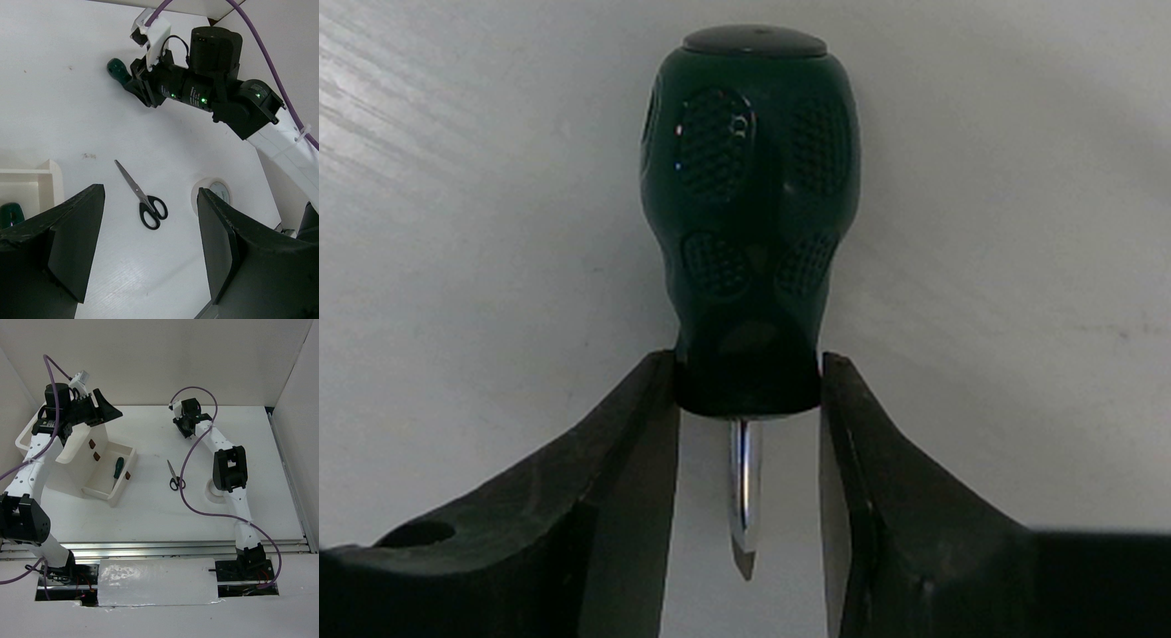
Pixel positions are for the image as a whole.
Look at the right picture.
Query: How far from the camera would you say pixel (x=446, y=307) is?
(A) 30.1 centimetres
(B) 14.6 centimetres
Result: B
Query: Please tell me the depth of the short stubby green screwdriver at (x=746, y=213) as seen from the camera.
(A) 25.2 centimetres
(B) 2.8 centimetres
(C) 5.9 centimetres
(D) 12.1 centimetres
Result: D
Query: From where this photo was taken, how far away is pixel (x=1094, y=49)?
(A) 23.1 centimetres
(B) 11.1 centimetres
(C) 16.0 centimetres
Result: C
